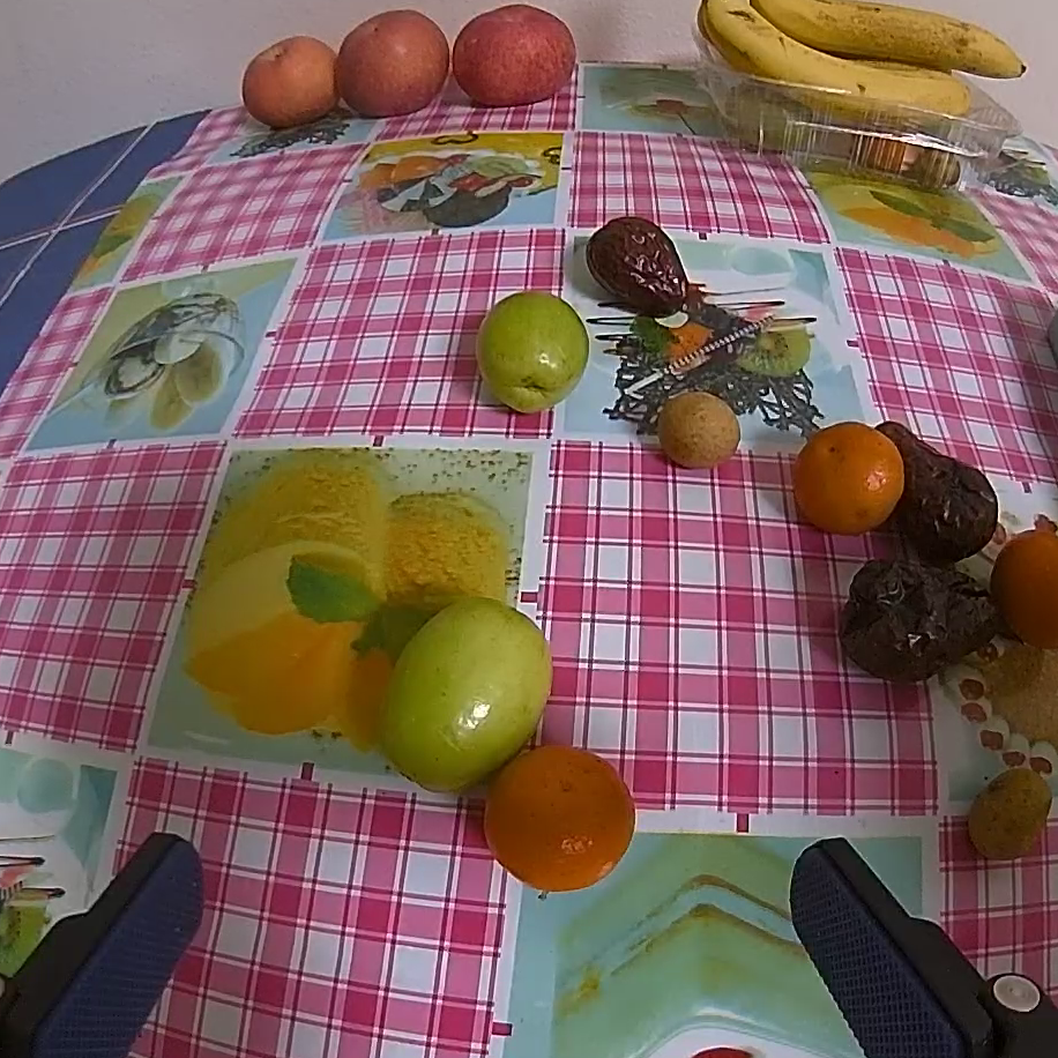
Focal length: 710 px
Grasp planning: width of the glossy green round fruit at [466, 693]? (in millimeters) 49 mm
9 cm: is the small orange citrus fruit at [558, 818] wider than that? no
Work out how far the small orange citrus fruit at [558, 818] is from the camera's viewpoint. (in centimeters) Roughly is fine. 16 cm
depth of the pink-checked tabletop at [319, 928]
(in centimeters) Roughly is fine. 18 cm
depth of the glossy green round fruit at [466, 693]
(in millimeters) 167 mm
